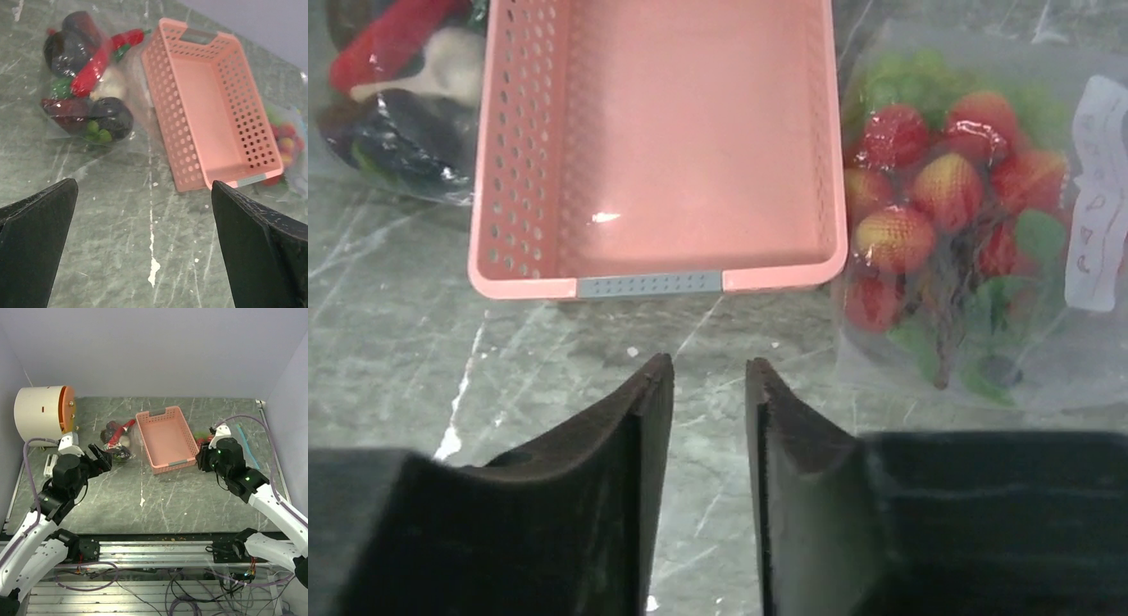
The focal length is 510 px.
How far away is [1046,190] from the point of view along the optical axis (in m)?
0.252

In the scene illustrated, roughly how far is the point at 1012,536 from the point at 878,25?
41.4 cm

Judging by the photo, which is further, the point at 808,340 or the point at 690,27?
the point at 690,27

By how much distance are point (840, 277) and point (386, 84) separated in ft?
1.179

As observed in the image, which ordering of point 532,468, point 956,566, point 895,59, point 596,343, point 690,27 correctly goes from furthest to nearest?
point 690,27 → point 596,343 → point 895,59 → point 532,468 → point 956,566

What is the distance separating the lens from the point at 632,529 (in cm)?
9.1

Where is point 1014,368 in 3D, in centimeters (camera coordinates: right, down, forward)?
(14.7, 3.3, 25.5)

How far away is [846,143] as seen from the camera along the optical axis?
30.0 cm

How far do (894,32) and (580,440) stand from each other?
11.98 inches

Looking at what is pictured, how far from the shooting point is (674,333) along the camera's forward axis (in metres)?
0.346

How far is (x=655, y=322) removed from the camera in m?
0.349

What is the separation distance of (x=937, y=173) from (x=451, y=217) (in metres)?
0.349

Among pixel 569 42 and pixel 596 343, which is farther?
pixel 569 42

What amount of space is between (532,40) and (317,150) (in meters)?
0.225

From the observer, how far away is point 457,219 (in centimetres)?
38.7

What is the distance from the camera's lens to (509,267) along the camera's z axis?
0.313 metres

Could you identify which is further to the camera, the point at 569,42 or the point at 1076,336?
the point at 569,42

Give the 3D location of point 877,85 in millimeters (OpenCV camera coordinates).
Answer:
(88, -128, 293)

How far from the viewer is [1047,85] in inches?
10.53

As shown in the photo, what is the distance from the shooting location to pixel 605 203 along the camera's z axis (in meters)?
0.372

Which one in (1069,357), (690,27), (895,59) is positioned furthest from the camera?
(690,27)

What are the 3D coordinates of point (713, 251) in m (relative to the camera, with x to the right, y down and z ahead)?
(-0.010, -0.036, 0.354)

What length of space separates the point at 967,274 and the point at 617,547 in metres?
0.233
